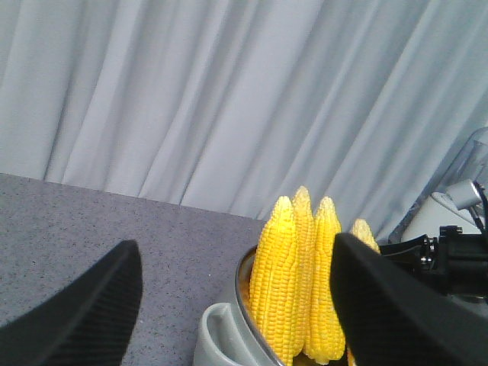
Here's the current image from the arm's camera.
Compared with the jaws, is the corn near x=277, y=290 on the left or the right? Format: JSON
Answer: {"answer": "right"}
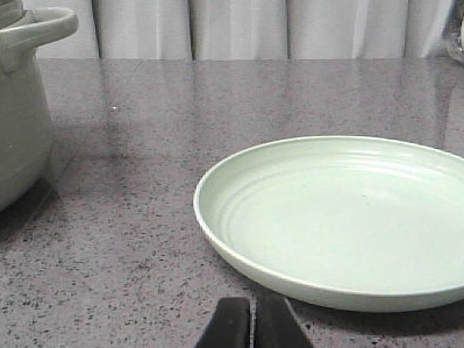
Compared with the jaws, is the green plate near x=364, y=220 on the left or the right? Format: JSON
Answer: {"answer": "right"}
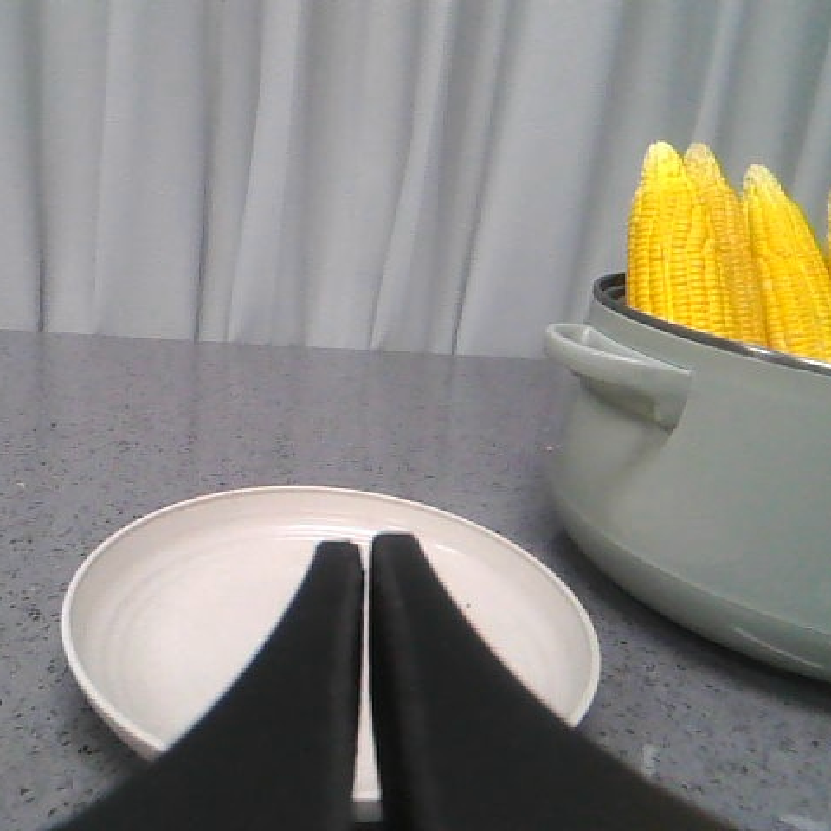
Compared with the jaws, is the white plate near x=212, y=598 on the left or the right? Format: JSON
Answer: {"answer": "left"}
